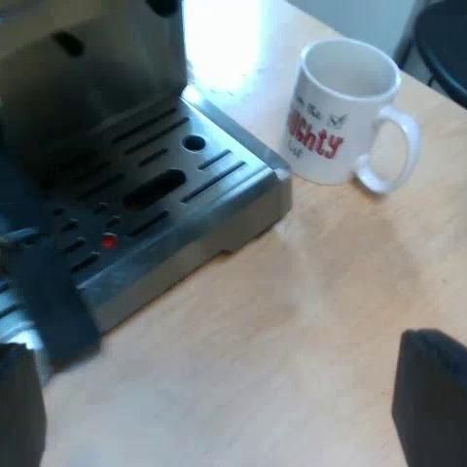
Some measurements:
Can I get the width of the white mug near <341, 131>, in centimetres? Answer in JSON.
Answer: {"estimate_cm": 10.0}
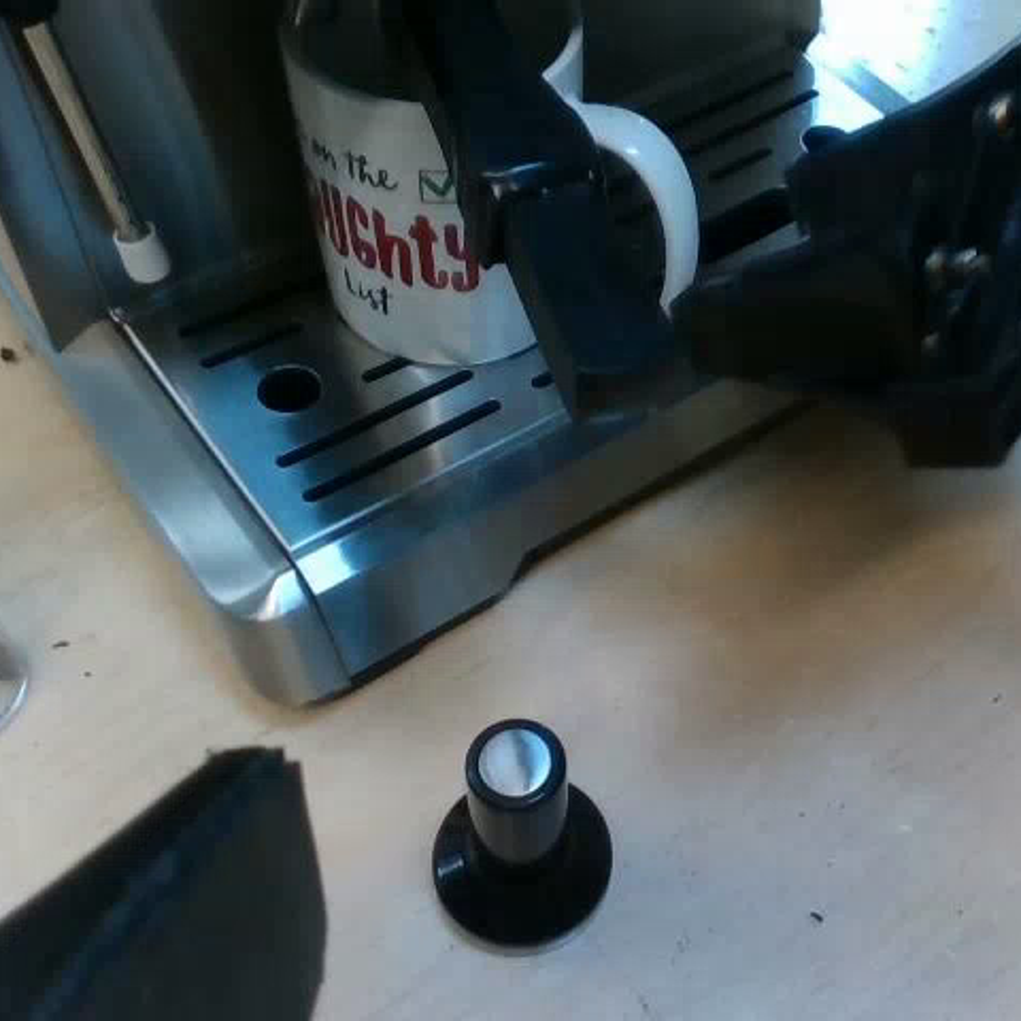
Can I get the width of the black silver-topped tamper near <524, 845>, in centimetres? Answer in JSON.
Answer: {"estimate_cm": 4.7}
